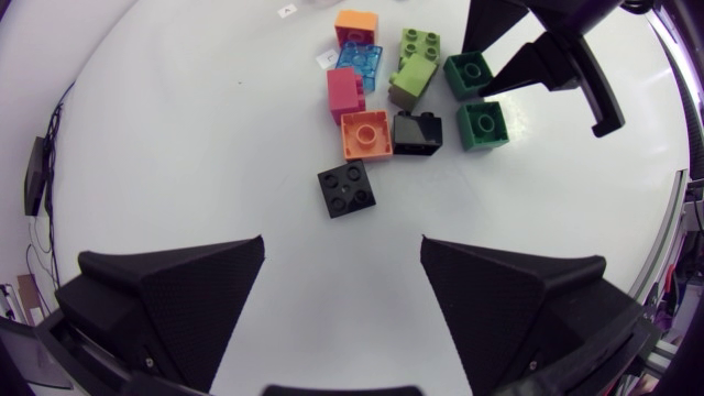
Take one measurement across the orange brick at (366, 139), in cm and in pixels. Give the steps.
Actual span ≈ 3.2 cm
Edge pixels: (364, 111), (368, 157)
Span in the image = sqrt((368 - 364)^2 + (157 - 111)^2) = 46 px
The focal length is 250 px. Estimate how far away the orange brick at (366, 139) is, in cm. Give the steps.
Depth = focal length * actual span / span in the image = 250 * 3.2 / 46 = 17.4 cm
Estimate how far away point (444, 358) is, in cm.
15.5
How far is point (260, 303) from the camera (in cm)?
18.0
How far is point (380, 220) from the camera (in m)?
0.176
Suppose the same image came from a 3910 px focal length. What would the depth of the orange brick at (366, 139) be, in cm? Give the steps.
Depth = focal length * actual span / span in the image = 3910 * 3.2 / 46 = 272.0 cm
